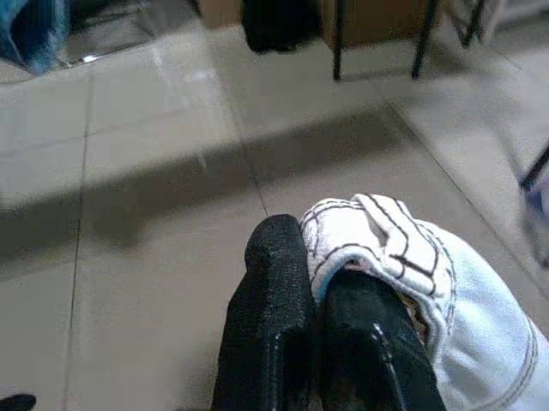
How far away from the viewer does the stitched white cloth seen at (378, 244) sit? Answer in a sentence.
The stitched white cloth seen at (378, 244) appears at a camera distance of 7 centimeters.
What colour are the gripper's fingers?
The gripper's fingers are black.
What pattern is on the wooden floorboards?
The floor is tiled, not wooden.
In this image, is point (104, 378) over 150 centimeters away from the camera? Write 1 for yes and 0 for no.
0
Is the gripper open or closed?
Closed, or nearly closed.
depth of point (153, 330)
Answer in a sentence.
The depth at point (153, 330) is 84 centimeters.
